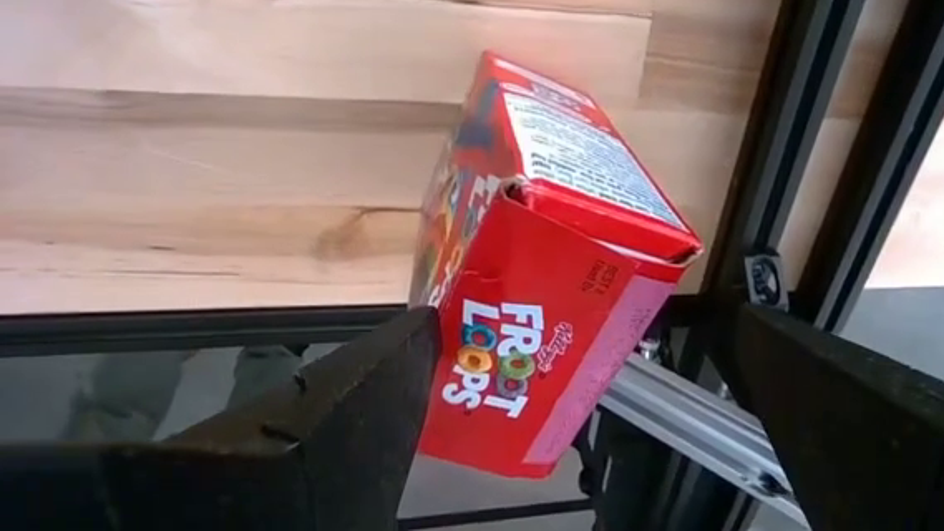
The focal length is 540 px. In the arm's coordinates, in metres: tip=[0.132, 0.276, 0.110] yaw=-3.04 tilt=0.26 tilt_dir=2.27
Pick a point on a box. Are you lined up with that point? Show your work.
Box: pixel (558, 246)
Going straight down, the gripper lands at: (588, 325)
Gap right in the picture ≈ -0.007 m
Gap up in the picture ≈ 0.018 m
Picture right, in the arm's axes = (cos(yaw), sin(yaw)) = (cos(-3.04), sin(-3.04)) = (-0.995, -0.101)
Picture up, in the arm's axes = (-sin(yaw), cos(yaw)) = (0.101, -0.995)
Move = gap right × picture right + gap up × picture up = -0.007 × (-0.995, -0.101) + 0.018 × (0.101, -0.995) = (0.009, -0.017) m
Target = tip + move = (0.132, 0.276) + (0.009, -0.017) = (0.141, 0.259) m
Distance to move = √(0.009² + (-0.017)²) = 0.019 m
Lined up (within 0.02 m)? 0.019 < 0.02, so yes
